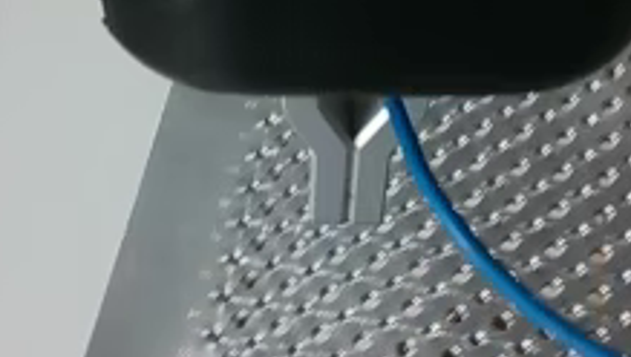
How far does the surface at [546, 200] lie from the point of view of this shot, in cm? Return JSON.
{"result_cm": 42.1}
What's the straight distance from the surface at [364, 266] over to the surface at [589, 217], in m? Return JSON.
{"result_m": 0.107}
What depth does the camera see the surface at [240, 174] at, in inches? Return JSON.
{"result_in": 17.8}
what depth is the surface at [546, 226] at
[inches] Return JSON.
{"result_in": 16.4}
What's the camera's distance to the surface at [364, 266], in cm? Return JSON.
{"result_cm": 42.0}
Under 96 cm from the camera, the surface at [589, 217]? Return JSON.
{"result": true}
